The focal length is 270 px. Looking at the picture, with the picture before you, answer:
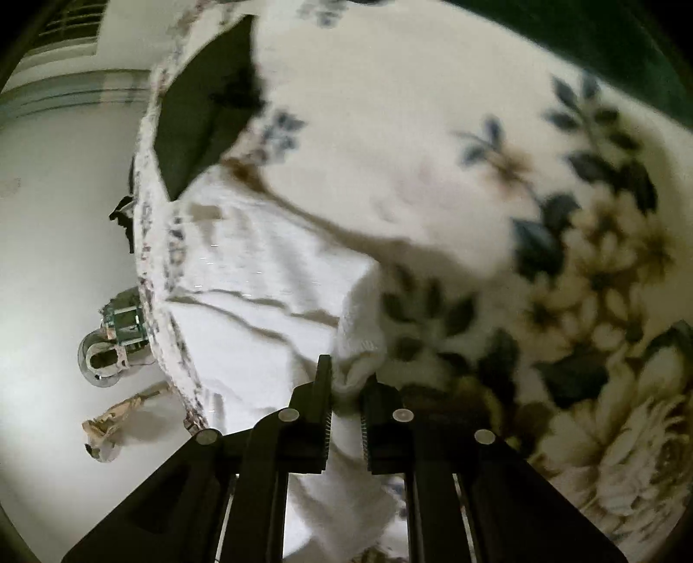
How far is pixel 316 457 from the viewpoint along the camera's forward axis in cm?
6.7

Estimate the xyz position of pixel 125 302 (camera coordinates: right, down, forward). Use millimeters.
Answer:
(-1799, 78, 1616)

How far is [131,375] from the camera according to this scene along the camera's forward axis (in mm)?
1670

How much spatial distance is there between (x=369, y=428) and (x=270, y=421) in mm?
31

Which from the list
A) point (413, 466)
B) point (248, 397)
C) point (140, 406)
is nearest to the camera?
point (413, 466)

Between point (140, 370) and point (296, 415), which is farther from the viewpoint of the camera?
point (140, 370)

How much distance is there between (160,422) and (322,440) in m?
2.618

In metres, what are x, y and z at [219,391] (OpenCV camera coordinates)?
(-0.202, 0.157, 0.369)

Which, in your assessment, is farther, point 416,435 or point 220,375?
point 220,375

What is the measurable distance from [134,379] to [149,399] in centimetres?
23.8

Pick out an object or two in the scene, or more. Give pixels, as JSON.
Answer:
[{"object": "floral cloth", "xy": [542, 260]}]

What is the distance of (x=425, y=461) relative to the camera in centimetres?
5.7

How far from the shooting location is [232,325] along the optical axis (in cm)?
28.5

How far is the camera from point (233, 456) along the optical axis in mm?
61

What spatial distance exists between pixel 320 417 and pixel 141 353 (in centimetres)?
239.4

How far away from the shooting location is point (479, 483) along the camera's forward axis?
0.048 metres

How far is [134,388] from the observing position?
167.7cm

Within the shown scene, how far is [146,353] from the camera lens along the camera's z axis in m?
1.722
